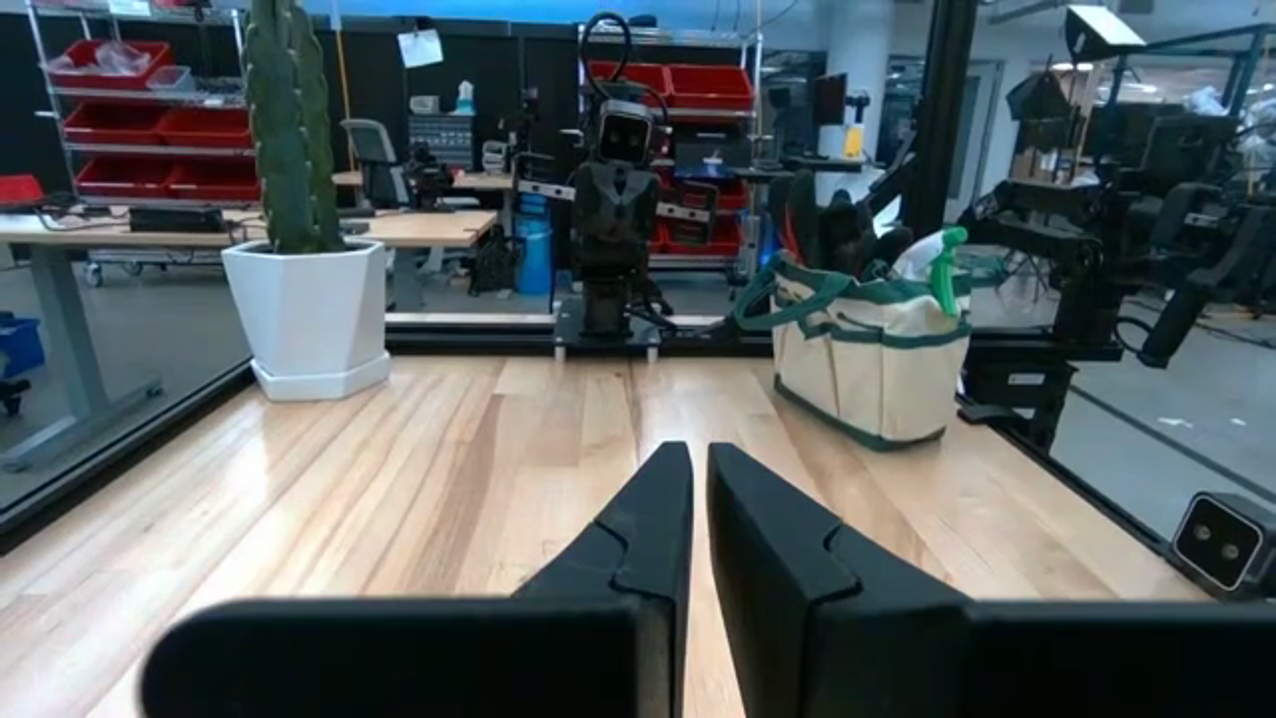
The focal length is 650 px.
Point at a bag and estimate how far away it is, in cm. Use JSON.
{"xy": [870, 342], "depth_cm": 51.9}
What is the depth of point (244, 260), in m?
0.57
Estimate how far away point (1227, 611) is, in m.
0.04
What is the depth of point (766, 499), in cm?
8.1
